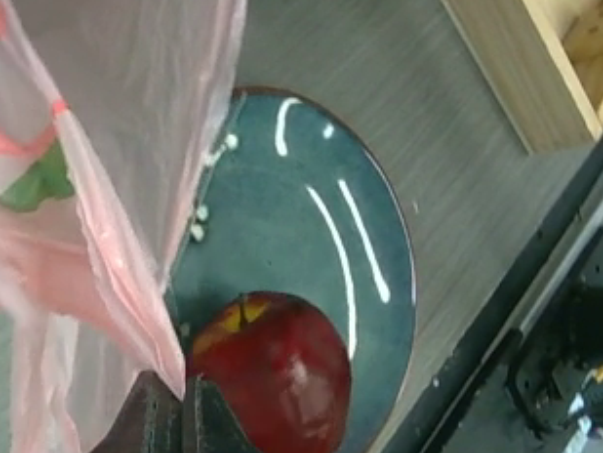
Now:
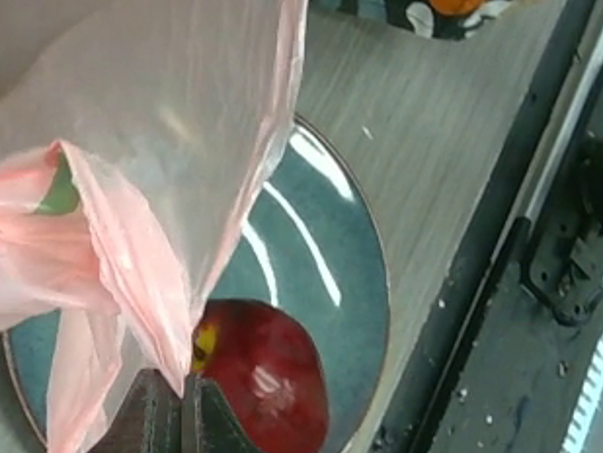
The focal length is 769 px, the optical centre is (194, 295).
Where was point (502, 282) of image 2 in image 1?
[491, 378]
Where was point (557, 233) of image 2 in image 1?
[542, 351]
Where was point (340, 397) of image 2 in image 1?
[355, 420]
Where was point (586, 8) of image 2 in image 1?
[592, 178]
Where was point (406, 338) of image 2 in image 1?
[408, 397]
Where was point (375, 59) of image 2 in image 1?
[433, 151]
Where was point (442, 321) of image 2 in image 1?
[433, 398]
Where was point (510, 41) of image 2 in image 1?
[534, 179]
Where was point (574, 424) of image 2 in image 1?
out of view
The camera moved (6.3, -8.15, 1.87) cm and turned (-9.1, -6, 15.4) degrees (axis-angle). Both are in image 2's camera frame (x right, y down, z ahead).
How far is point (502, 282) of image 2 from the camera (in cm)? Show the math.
Same point in image 1: (491, 378)
Lens distortion: small
Without the rotation = (491, 378) rotated by (9.1, 6, -15.4) degrees = (584, 161)
Parallax in y = 161 - 282 = -121 px
Pixels from centre = 161 - 295 = -134 px
Depth = (focal length × move down - pixels from centre × move ahead) / parallax = (769 × (-8.15) - (-134) × 1.87) / (-121) = (-6267.35 - (-250.58)) / (-121) = -6016.77 / (-121) = 49.7 cm
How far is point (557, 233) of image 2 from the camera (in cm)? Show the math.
Same point in image 1: (542, 351)
Lens distortion: small
Without the rotation = (542, 351) rotated by (9.1, 6, -15.4) degrees = (634, 117)
Parallax in y = 117 - 233 = -116 px
Pixels from centre = 117 - 295 = -178 px
Depth = (focal length × move down - pixels from centre × move ahead) / parallax = (769 × (-8.15) - (-178) × 1.87) / (-116) = (-6267.35 - (-332.86)) / (-116) = -5934.49 / (-116) = 51.2 cm
